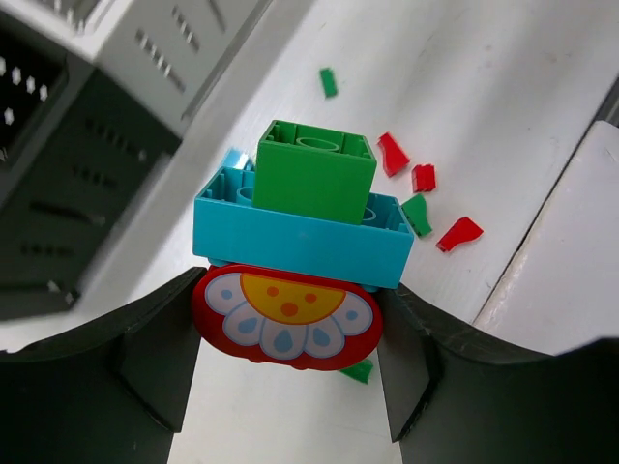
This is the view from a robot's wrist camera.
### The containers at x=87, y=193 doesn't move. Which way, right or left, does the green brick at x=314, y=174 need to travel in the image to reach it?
left

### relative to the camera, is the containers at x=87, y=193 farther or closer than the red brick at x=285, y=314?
farther

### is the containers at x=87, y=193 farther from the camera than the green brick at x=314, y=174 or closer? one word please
farther

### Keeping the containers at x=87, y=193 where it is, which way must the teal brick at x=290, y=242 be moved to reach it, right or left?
left

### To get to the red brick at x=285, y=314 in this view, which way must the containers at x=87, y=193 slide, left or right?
right

